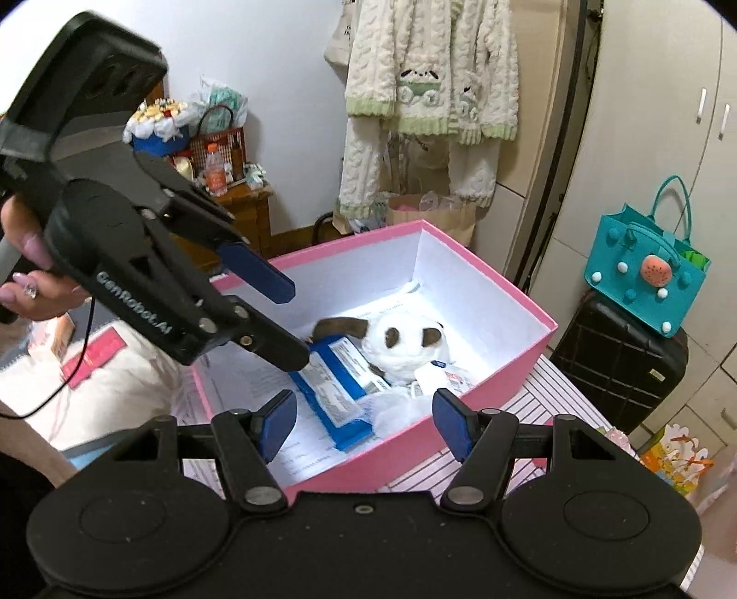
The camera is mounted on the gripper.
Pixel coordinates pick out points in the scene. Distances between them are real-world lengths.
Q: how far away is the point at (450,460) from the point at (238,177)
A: Around 110.7 centimetres.
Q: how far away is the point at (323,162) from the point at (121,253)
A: Around 152.6 centimetres.
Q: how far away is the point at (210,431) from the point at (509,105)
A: Around 111.5 centimetres.
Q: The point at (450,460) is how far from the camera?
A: Roughly 29.6 centimetres from the viewpoint.
